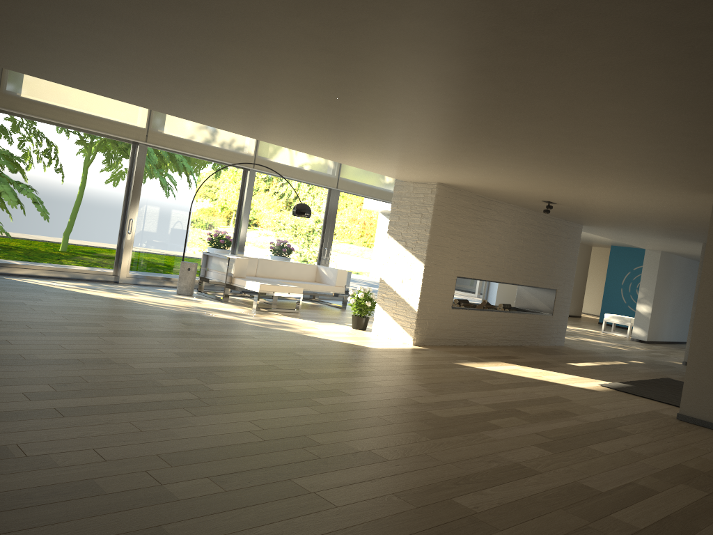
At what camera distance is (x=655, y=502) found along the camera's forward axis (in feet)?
10.1

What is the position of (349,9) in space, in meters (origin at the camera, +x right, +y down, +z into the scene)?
(-0.03, -0.98, 2.43)

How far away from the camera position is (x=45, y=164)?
828 centimetres

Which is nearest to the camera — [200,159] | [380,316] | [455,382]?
[455,382]

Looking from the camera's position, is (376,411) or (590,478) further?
(376,411)

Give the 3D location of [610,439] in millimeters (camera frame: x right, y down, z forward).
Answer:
(1736, 1233, 4224)

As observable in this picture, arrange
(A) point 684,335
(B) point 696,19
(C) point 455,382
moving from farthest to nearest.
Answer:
(A) point 684,335
(C) point 455,382
(B) point 696,19

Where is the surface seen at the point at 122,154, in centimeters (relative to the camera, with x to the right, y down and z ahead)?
(-340, -152, 898)

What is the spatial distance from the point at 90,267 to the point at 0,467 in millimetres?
6973

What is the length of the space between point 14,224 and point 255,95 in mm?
5522

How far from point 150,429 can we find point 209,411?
48 centimetres

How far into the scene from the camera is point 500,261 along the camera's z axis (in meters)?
8.38

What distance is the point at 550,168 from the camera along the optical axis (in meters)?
5.26

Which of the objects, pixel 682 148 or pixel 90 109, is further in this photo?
pixel 90 109

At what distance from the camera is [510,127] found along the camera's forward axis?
3.98 m

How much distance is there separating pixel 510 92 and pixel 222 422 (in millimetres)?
2312

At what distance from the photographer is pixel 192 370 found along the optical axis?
4.37 metres

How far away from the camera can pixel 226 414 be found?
3.46 metres

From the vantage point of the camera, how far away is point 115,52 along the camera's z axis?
3.62 metres

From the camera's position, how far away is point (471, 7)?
2233 mm

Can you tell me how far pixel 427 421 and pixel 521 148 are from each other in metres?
2.11

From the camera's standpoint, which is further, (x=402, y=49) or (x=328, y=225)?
(x=328, y=225)

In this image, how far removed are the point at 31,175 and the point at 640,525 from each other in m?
8.11
